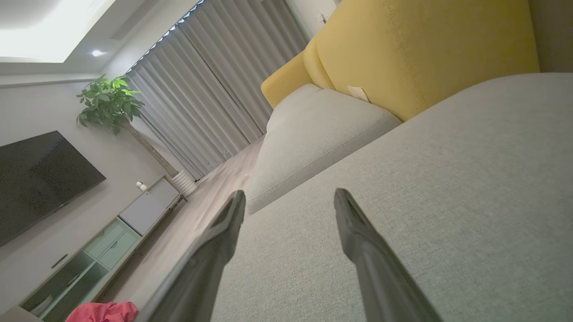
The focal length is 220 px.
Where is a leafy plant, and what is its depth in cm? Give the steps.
Position in the image: (106, 96)
Edge pixels: (83, 125), (127, 88)
Size in the image = √((127 - 83)² + (125 - 88)²) = 57 px
True size ≈ 76.9 cm
Distance from the camera = focal length × true size / size in the image = 220 × 76.9 / 57 = 296.8 cm
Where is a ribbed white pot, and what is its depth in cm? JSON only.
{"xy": [184, 180], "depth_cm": 346.6}
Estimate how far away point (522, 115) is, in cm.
26.4
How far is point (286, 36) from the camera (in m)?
3.348
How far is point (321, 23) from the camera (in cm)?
218.4
